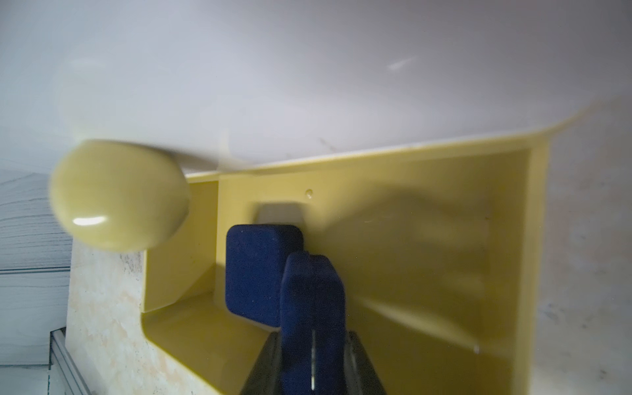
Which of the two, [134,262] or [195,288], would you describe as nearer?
[195,288]

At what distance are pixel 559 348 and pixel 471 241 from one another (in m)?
0.051

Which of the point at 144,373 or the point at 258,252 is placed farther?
the point at 144,373

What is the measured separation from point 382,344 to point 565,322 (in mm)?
78

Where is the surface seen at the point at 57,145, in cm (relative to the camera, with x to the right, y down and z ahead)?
(-7.2, -1.7, 6.2)

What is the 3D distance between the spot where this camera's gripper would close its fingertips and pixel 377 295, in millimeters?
48

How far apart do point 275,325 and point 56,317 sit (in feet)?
2.226

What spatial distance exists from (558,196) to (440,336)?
7.7 cm

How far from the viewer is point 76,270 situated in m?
0.446

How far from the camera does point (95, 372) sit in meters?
0.382

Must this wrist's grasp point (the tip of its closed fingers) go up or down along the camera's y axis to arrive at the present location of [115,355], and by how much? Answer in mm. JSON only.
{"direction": "down", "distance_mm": 158}

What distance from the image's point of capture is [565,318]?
9.1 centimetres

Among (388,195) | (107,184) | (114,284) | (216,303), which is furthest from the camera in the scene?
(114,284)

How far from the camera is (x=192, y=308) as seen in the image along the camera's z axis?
0.180 meters

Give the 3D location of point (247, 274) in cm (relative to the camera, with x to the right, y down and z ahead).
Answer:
(-4.2, 3.8, 14.2)

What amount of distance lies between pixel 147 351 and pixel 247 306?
25.1cm

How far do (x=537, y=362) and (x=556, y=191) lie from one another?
2.72 inches

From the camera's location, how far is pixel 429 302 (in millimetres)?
112

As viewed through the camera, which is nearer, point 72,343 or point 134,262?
point 134,262

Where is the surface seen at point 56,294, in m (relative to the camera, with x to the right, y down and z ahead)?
(-0.563, 0.170, 0.484)

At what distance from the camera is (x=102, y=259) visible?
0.374 meters

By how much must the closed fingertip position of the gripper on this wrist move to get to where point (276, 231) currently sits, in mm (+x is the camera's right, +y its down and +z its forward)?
(-22, -38, 37)

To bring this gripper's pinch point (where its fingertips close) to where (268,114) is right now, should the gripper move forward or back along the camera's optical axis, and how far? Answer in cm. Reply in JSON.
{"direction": "back", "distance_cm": 4.8}

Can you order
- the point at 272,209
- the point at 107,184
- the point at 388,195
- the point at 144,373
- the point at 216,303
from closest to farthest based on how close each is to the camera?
the point at 107,184 < the point at 388,195 < the point at 272,209 < the point at 216,303 < the point at 144,373

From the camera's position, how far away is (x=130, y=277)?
315 mm

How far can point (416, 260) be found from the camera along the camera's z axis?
0.116 metres

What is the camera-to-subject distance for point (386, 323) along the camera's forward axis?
0.405 feet
